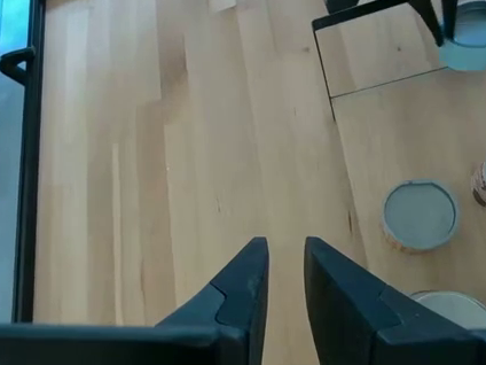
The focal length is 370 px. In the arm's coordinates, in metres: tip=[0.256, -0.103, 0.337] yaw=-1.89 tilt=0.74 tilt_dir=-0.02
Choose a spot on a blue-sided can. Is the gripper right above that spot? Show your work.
Blue-sided can: at (478, 33)
Where the gripper would land: (339, 307)
Offset right in the picture: about 0.159 m
Offset up in the picture: about 0.245 m
Picture right, in the arm's axes = (cos(yaw), sin(yaw)) = (cos(-1.89), sin(-1.89)) = (-0.314, -0.949)
Picture up, in the arm's axes = (-sin(yaw), cos(yaw)) = (0.949, -0.314)
Move = offset right * picture right + offset up * picture up = 0.159 * (-0.314, -0.949) + 0.245 * (0.949, -0.314) = (0.183, -0.228) m
Goal = tip + move = (0.256, -0.103) + (0.183, -0.228) = (0.439, -0.331) m
Length of the move = sqrt(0.183^2 + (-0.228)^2) = 0.292 m
Lined up (within 0.02 m)? 0.292 >= 0.02, so no
